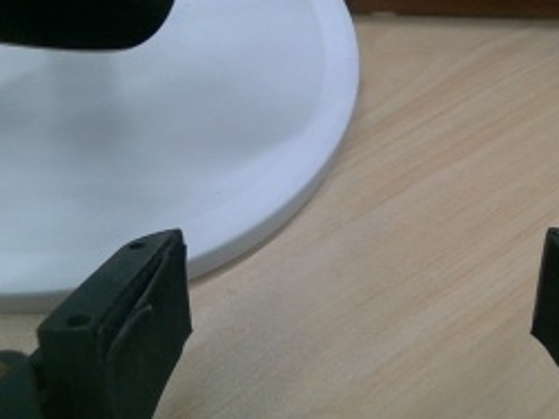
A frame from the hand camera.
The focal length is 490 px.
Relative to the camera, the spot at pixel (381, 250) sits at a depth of 16.0 cm.
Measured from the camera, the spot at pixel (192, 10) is 18.8 cm away.
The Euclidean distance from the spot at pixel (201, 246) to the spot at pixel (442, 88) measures 12.9 cm.
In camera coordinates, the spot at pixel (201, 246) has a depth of 13.9 cm.
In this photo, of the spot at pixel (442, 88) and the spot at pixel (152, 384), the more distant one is the spot at pixel (442, 88).
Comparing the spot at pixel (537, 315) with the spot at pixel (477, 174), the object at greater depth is the spot at pixel (477, 174).
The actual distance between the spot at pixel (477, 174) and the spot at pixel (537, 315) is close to 10.1 cm.
